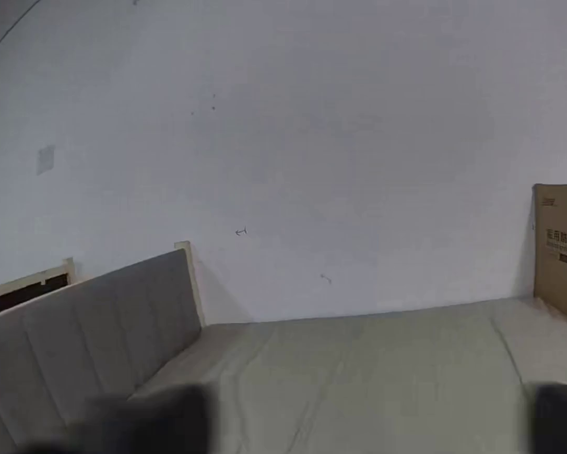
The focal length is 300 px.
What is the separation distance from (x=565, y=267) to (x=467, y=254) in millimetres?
405

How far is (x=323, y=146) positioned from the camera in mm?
1127

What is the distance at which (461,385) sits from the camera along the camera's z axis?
0.541 metres

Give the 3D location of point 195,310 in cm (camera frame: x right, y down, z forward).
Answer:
(-39.4, 34.5, 123.5)

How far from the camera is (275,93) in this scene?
115.4cm

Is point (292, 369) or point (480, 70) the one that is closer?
point (292, 369)

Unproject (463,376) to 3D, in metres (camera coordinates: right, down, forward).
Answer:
(0.424, 0.374, 0.569)

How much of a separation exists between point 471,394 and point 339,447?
1.065 ft

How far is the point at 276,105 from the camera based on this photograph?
45.58 inches

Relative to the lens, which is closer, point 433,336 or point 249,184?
point 433,336

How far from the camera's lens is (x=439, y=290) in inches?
41.77

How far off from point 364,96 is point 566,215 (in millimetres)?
900

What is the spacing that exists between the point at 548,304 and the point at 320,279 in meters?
0.948

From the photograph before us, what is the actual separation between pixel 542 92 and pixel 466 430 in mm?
1336

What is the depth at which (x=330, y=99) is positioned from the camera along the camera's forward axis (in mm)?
1103

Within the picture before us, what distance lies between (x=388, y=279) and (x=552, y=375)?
720mm

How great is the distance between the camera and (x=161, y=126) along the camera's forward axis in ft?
4.252

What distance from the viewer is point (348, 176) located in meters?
1.114

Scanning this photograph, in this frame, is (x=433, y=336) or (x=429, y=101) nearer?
(x=433, y=336)

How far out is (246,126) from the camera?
1195mm

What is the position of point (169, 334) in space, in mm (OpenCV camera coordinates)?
(-442, 377, 1029)
